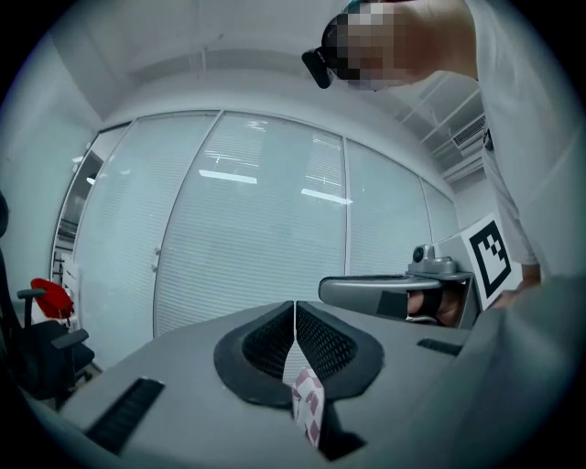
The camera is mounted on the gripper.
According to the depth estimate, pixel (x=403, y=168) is 115.8 centimeters from the camera.
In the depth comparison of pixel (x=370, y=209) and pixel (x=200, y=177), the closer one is pixel (x=200, y=177).
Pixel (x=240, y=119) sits 86.4 centimeters from the camera.
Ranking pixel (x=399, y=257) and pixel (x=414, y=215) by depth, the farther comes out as pixel (x=414, y=215).
